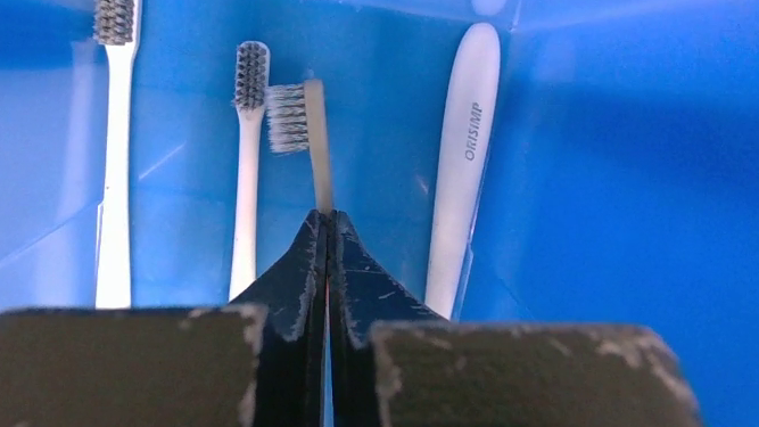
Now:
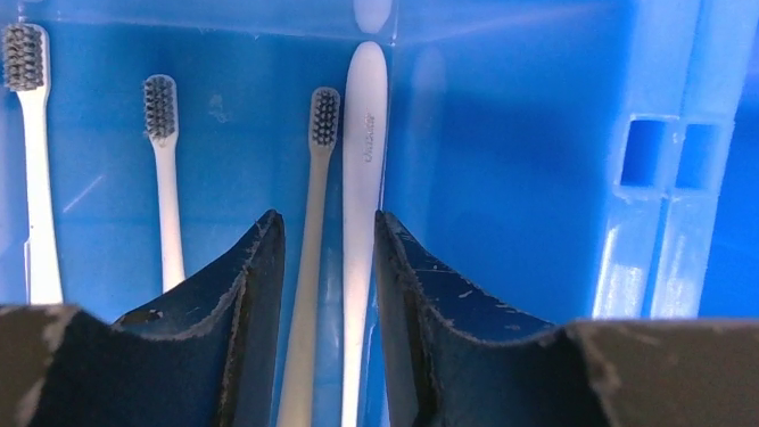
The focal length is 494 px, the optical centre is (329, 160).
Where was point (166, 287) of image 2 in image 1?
[240, 264]
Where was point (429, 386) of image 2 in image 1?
on the gripper
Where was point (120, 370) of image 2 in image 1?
on the gripper
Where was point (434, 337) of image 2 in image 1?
on the gripper
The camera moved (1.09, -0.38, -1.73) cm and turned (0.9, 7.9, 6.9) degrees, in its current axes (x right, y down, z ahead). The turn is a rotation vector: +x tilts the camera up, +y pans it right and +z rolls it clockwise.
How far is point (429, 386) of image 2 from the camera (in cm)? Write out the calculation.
Same point in image 1: it moves with the camera, so can't triangulate
Depth ≈ 6.6 cm
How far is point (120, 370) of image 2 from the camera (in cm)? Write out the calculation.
Same point in image 1: it moves with the camera, so can't triangulate
Depth ≈ 4.1 cm
